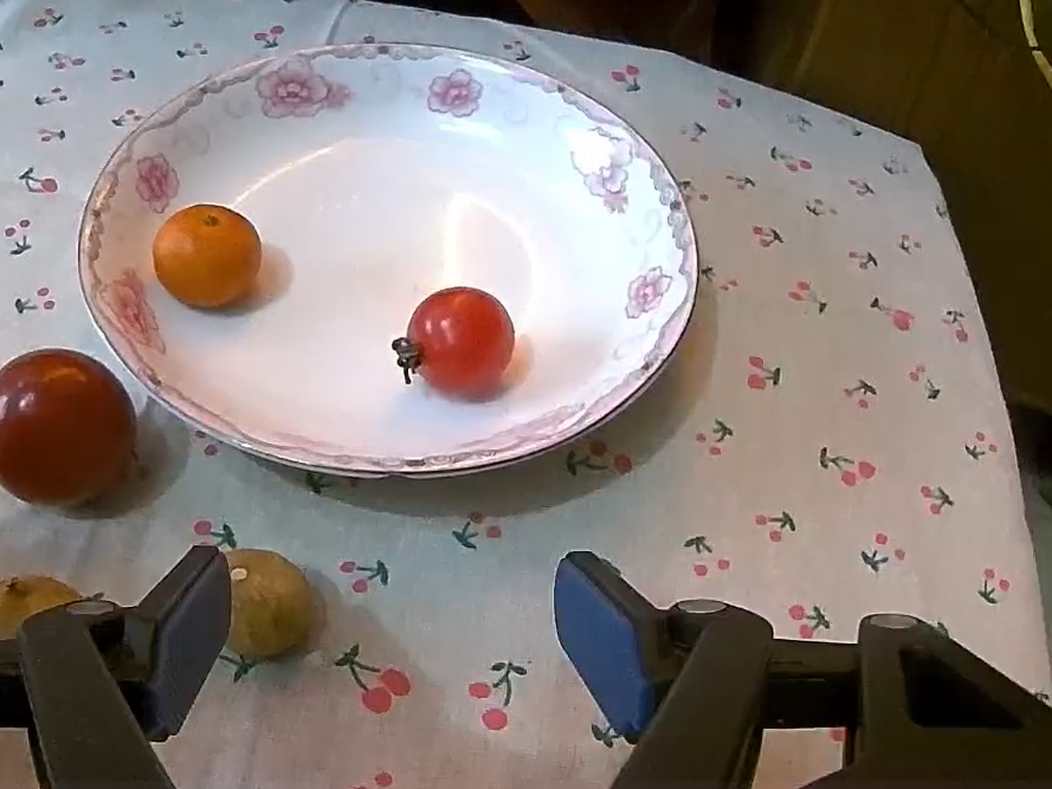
Which way should the camera pan to bring the brownish fruit seen at (268, 600) to the middle of the frame: left or right?
Answer:
left
Sliding the large dark red tomato seen at (56, 427) straight sideways out of the frame, which way is the longer trip, right or left?
Answer:
right
If a scanner read this picture from top to bottom, which of the large dark red tomato seen at (56, 427) or the brownish fruit seen at (268, 600) would get scanned last?
Answer:
the brownish fruit
With the photo rotated by one half turn, is the brownish fruit seen at (268, 600) to the right or left of the large dark red tomato seen at (56, 427)?
Answer:
left
